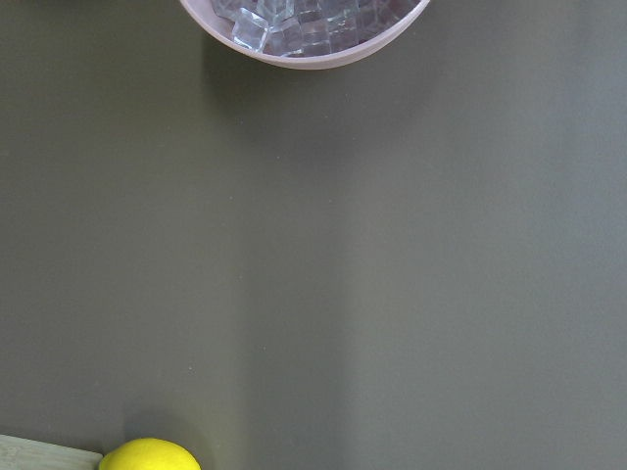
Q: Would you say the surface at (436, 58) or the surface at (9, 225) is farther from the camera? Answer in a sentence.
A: The surface at (9, 225) sits farther back.
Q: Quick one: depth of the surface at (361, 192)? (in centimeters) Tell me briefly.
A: Close to 37.4 centimetres.
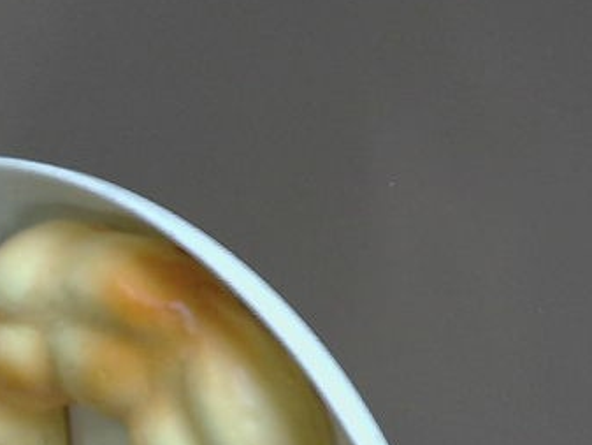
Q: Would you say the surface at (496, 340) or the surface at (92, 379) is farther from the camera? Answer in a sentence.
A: The surface at (496, 340) sits farther back.
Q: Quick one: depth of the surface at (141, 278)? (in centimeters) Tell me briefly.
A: Close to 18.3 centimetres.
